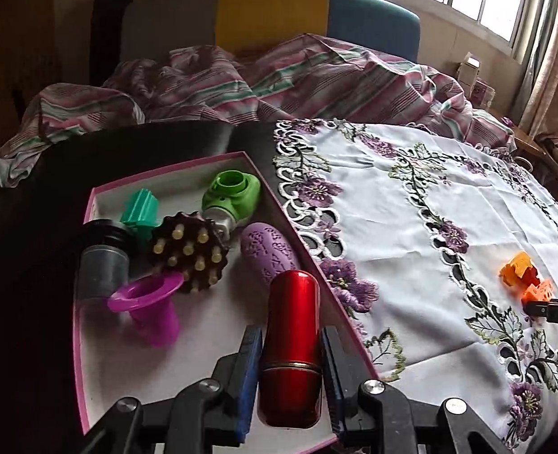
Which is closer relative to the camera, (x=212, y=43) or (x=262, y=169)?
(x=262, y=169)

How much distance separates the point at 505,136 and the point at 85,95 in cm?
110.2

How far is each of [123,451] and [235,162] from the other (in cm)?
30.5

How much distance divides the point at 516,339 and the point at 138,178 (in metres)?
0.46

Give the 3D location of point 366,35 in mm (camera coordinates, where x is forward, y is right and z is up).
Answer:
(790, 302, 708)

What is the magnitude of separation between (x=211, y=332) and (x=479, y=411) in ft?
0.77

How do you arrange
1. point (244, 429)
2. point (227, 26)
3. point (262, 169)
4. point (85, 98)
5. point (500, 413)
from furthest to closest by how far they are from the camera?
point (227, 26) → point (85, 98) → point (262, 169) → point (500, 413) → point (244, 429)

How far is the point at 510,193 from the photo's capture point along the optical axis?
43.2 cm

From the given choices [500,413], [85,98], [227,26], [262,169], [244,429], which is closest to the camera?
[244,429]

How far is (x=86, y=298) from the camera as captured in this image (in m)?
0.16

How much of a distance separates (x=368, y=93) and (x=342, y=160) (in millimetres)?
334

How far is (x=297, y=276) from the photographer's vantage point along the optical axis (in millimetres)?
125

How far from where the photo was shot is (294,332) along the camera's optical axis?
10.4cm

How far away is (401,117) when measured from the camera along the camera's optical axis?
572mm

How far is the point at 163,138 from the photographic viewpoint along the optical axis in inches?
16.83

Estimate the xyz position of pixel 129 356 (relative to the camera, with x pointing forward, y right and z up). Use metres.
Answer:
(0.168, -0.114, -0.093)

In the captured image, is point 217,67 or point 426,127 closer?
point 426,127

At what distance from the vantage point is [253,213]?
0.26 metres

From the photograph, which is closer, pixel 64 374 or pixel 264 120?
pixel 64 374

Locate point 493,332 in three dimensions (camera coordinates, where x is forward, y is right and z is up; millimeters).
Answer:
(204, 222, -101)

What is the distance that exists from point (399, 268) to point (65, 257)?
1.178ft

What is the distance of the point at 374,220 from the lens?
0.998 ft

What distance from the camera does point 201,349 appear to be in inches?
7.07
